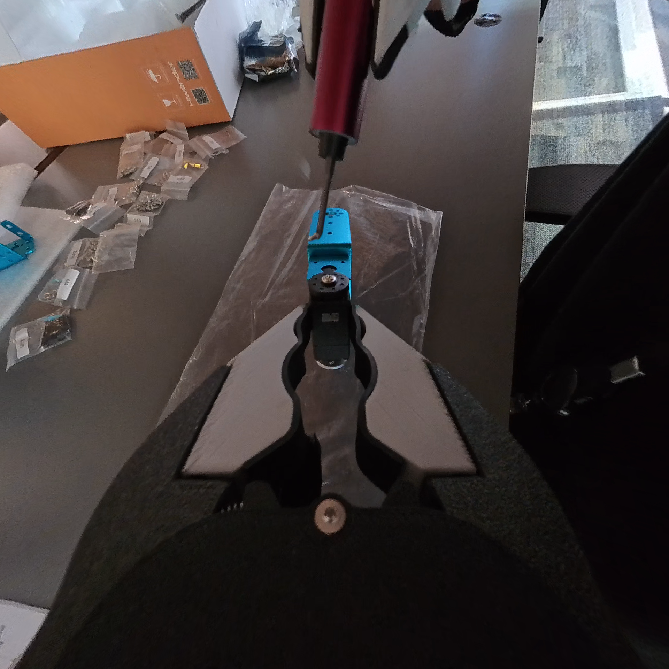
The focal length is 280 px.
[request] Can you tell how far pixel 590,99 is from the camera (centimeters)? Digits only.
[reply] 139.9
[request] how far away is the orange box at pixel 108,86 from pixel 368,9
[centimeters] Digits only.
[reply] 40.0
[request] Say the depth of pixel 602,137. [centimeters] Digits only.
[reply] 128.1
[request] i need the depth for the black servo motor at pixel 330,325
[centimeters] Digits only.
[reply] 13.3
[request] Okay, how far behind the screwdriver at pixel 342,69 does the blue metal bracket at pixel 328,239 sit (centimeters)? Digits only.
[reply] 3.9
